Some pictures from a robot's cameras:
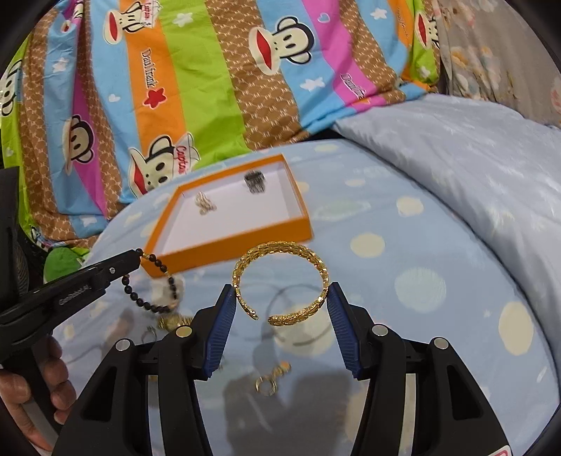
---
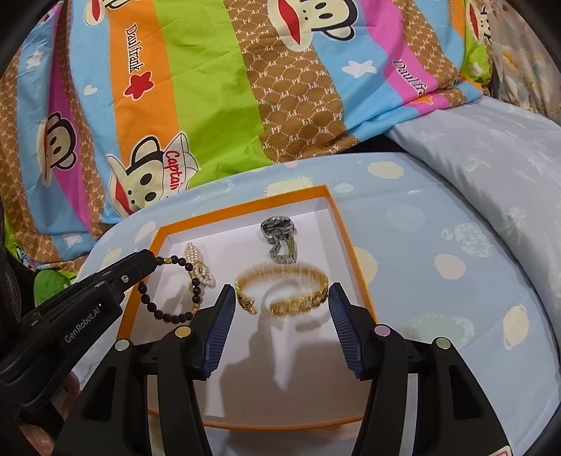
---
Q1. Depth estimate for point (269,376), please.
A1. approximately 12.7 cm

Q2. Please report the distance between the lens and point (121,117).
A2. approximately 29.1 cm

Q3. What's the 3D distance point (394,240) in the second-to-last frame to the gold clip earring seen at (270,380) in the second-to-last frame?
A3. approximately 17.2 cm

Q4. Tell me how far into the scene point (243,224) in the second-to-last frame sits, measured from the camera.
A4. approximately 28.3 cm

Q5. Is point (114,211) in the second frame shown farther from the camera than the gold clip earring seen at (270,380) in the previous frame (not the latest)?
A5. yes

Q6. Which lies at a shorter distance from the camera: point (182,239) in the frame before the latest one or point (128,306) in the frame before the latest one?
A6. point (128,306) in the frame before the latest one

